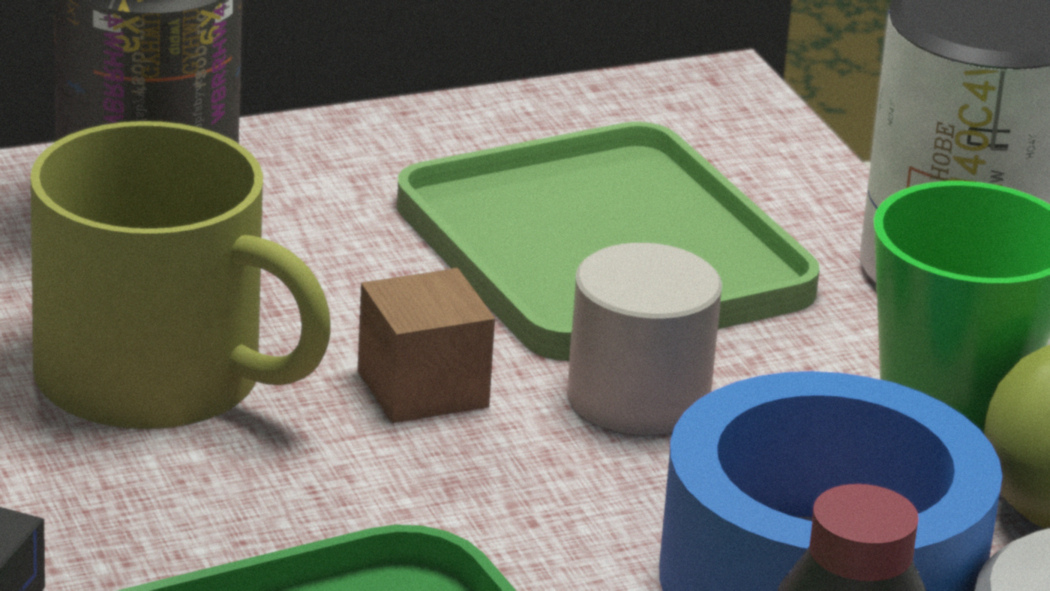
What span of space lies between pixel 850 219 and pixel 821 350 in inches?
3.94

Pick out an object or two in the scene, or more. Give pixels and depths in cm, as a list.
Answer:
- mug [157, 289]: 121.7 cm
- cube [425, 345]: 124.6 cm

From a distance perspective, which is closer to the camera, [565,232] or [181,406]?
[181,406]

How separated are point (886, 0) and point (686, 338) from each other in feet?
8.06

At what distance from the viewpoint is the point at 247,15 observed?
1.66 metres

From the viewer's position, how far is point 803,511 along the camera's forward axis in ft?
4.01

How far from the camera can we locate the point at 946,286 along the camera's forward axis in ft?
4.00

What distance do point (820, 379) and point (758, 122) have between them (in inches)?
10.90

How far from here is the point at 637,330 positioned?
1237 mm

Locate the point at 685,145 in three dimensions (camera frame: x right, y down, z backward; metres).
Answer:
(0.062, -0.058, -1.419)

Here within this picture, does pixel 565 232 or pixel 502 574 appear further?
pixel 565 232

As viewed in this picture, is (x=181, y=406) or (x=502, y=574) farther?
(x=181, y=406)

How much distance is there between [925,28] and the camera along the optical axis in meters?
1.30

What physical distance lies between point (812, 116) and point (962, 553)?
367 millimetres

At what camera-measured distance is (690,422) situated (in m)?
1.18

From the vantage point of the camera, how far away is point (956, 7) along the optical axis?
1313mm

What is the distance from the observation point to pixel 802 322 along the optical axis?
133.1 centimetres

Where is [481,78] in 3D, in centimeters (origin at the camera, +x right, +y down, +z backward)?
(-2.0, -10.1, -170.2)
